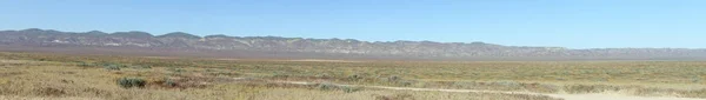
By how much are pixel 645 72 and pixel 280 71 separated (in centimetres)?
3298

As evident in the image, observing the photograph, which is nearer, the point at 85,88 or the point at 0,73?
the point at 85,88

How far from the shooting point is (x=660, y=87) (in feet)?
116

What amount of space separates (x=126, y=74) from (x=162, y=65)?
35.3 meters

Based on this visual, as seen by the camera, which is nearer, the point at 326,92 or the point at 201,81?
the point at 326,92

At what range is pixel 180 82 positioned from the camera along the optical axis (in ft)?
102

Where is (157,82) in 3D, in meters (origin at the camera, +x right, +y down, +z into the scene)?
(-7.17, 1.21, 27.25)

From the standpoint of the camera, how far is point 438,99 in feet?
70.9

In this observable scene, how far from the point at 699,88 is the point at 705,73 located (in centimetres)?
3185

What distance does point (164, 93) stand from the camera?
20.2 m

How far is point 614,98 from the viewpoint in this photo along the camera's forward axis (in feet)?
89.9

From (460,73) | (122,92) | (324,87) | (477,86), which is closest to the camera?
(122,92)

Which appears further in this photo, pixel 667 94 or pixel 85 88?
pixel 667 94

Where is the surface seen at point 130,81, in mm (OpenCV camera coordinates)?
(-7798, 1111, 26047)

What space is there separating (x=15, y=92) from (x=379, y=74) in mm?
42289

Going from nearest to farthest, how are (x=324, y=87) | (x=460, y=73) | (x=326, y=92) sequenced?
(x=326, y=92) → (x=324, y=87) → (x=460, y=73)

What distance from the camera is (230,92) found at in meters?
21.9

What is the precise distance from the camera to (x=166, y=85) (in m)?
26.7

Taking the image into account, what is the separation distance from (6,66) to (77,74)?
12.3 m

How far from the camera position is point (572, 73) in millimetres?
66438

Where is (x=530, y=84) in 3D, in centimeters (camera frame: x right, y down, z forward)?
(930, 179, 3909)

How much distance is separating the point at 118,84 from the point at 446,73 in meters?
42.9

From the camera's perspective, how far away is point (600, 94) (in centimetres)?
2941
